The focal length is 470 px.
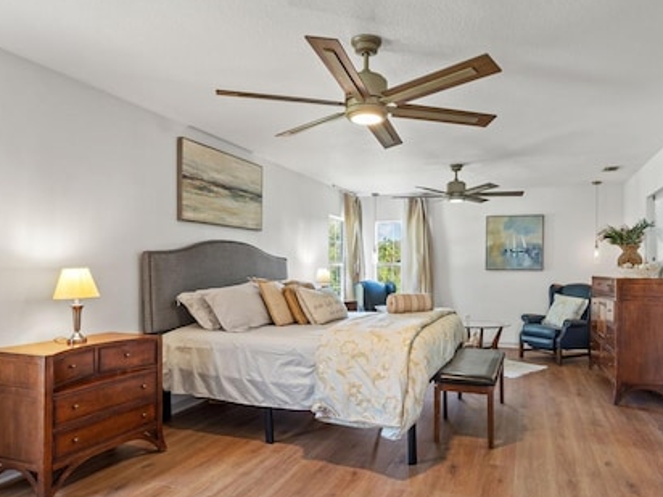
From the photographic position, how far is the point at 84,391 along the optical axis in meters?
2.68

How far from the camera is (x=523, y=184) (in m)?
6.56

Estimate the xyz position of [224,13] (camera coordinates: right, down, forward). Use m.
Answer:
(-0.51, -1.13, 2.38)

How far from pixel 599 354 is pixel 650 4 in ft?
13.1

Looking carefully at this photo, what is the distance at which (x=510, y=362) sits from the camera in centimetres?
576

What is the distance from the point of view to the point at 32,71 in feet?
10.1

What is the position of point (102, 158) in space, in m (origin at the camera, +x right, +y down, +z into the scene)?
(-1.61, -0.63, 3.53)

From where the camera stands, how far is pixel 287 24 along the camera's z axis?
2.45 m

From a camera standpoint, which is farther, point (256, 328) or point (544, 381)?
point (544, 381)

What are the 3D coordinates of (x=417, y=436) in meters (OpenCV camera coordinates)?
(0.64, 1.39, 3.33)

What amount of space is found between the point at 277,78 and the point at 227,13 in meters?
0.75

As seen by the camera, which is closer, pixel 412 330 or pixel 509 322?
pixel 412 330

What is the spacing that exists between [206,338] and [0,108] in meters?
1.87

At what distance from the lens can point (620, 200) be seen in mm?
6584

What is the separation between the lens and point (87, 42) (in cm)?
277

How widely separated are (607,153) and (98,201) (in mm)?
4778

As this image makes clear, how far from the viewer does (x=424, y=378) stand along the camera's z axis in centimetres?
285

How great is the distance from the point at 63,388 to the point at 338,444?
5.68ft

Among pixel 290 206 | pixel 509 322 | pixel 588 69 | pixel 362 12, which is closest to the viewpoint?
pixel 362 12

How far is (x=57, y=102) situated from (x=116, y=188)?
670 mm

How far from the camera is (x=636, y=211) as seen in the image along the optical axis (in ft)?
18.6

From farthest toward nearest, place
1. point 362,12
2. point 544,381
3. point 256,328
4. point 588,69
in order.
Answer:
1. point 544,381
2. point 256,328
3. point 588,69
4. point 362,12

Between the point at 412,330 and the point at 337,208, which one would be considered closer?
the point at 412,330
